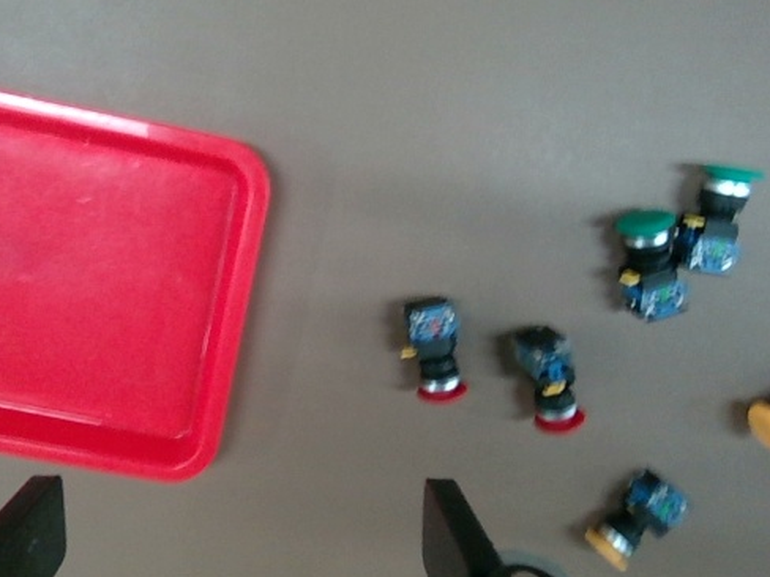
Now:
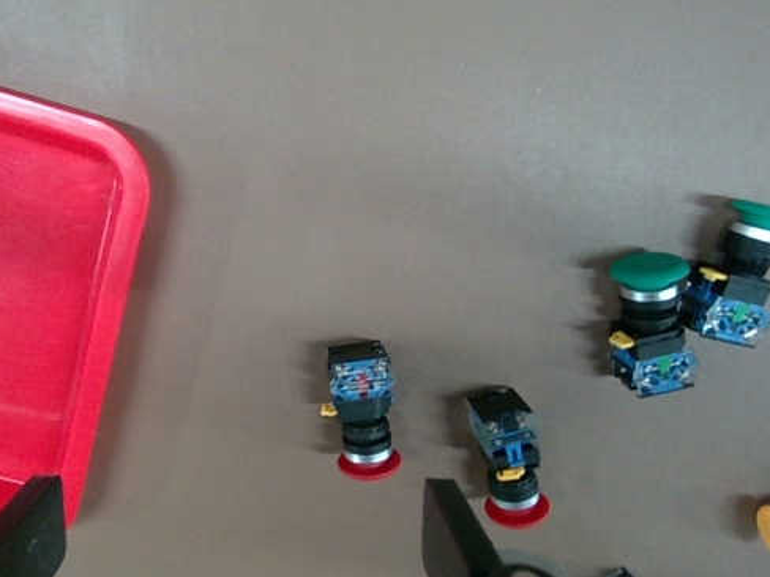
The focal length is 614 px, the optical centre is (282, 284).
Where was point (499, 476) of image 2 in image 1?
[544, 393]
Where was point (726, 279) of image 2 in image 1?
[703, 226]
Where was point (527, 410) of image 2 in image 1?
[562, 339]
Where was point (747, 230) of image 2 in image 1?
[716, 188]
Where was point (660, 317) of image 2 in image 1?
[657, 258]
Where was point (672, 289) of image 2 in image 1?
[664, 236]
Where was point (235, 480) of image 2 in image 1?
[334, 418]
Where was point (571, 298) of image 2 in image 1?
[588, 251]
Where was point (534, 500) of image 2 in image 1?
[572, 412]
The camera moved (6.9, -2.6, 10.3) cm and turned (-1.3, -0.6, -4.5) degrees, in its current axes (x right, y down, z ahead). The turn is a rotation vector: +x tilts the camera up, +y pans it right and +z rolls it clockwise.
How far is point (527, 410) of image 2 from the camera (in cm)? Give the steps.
In image 1: (562, 339)
Lens distortion: small
Without the rotation = (562, 339) rotated by (1.3, 0.6, 4.5) degrees = (565, 347)
Shift in y = 347 - 410 = -63 px
Pixels from centre = 347 - 284 = 63 px
Depth = (focal length * move down - pixels from centre * move ahead) / shift = (614 * (-2.6) - 63 * 10.3) / (-63) = (-1596.4 - 648.9) / (-63) = -2245.3 / (-63) = 35.6 cm
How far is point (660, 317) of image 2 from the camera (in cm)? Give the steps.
In image 1: (657, 258)
Lens distortion: small
Without the rotation = (657, 258) rotated by (1.3, 0.6, 4.5) degrees = (668, 274)
Shift in y = 274 - 317 = -43 px
Pixels from centre = 274 - 284 = -10 px
Depth = (focal length * move down - pixels from centre * move ahead) / shift = (614 * (-2.6) - (-10) * 10.3) / (-43) = (-1596.4 - (-103)) / (-43) = -1493.4 / (-43) = 34.7 cm
